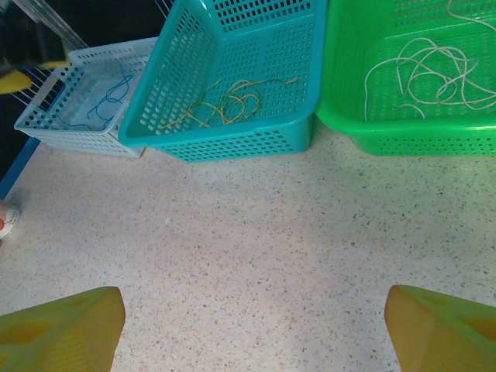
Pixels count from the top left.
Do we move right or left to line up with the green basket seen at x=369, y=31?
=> right
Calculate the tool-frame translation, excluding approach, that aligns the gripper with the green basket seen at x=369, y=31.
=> right 160 mm, then up 84 mm
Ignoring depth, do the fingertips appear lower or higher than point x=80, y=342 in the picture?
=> higher
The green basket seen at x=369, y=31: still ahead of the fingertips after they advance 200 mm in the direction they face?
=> yes
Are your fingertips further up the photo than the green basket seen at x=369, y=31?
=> no
